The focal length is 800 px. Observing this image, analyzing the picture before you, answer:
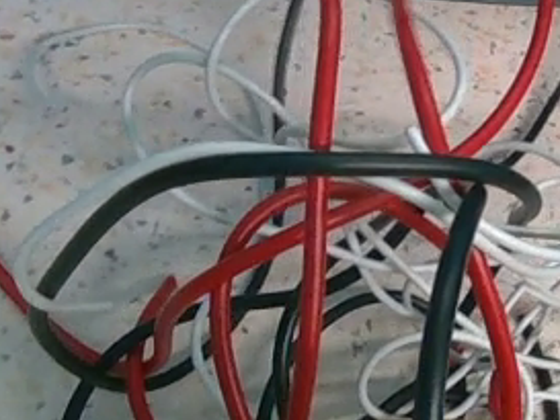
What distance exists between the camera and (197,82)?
8.57 inches

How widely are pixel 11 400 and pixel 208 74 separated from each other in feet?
0.292

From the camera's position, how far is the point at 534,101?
0.787 feet

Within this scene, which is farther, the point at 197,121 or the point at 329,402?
the point at 197,121

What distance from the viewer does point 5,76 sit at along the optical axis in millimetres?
207

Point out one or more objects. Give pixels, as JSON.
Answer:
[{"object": "black cable", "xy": [452, 302]}]

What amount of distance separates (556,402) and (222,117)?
0.116 metres

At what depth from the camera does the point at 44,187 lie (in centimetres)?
19.9

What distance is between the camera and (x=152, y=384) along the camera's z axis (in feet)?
0.605

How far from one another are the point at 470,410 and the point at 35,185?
0.117 m

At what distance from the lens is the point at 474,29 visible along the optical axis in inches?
9.68

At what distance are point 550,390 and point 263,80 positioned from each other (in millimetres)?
114

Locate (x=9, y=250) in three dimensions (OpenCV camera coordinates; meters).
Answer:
(-0.060, 0.009, 0.192)

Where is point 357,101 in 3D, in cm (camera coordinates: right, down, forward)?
(2.2, -3.1, 22.6)

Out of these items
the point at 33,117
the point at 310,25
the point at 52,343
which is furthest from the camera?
the point at 310,25

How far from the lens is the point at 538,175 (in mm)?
230

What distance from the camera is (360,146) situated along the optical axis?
22.1 cm

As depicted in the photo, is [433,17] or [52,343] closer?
[52,343]
